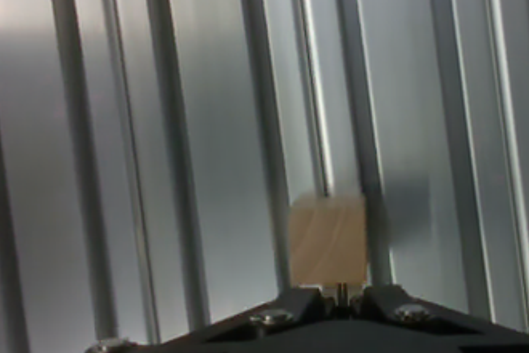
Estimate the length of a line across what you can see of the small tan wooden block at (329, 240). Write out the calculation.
Actual size: about 3.0 cm
Endpoints: (289, 240), (364, 240)
Apparent size = 364 - 289 = 75 px
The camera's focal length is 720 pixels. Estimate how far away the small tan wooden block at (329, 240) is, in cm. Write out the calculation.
Distance = focal length * actual size / apparent size = 720 * 3.0 / 75 = 28.8 cm
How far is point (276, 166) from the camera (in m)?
0.31
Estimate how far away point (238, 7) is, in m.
0.31
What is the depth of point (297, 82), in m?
0.31
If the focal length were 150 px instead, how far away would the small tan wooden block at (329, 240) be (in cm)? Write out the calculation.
Distance = focal length * actual size / apparent size = 150 * 3.0 / 75 = 6.0 cm
